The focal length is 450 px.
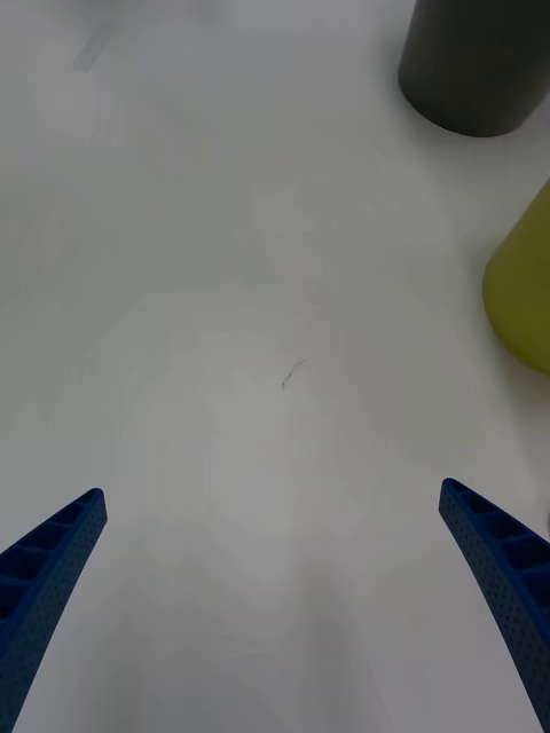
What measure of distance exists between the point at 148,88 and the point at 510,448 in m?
0.458

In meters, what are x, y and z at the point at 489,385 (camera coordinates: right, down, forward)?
(0.181, 0.013, 0.369)

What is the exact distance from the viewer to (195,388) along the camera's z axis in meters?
0.329

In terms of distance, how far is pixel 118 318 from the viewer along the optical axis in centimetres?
33.7

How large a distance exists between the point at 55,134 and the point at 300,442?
0.337 m

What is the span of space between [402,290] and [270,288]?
11.6 centimetres

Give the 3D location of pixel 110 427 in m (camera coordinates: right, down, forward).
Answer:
(-0.109, 0.040, 0.307)

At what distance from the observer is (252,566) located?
0.963ft

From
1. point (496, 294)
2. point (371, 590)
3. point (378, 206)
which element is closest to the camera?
point (371, 590)

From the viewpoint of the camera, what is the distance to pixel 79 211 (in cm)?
36.4

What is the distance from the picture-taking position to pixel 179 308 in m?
0.350

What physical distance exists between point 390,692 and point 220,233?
357mm

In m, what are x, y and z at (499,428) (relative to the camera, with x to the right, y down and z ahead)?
(0.182, 0.047, 0.356)

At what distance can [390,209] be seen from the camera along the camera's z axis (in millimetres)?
422

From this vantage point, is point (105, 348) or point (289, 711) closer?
point (289, 711)

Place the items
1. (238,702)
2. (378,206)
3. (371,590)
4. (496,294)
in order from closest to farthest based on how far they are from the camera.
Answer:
(238,702) → (371,590) → (496,294) → (378,206)

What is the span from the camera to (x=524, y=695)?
29.2cm

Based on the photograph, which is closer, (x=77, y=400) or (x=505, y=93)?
(x=77, y=400)

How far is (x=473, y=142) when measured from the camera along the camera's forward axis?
46.9 centimetres

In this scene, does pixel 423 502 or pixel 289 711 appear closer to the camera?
pixel 289 711

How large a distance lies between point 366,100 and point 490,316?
0.269 metres

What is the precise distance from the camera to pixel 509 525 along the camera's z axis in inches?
4.56

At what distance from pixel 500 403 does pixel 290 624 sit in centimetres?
23.4
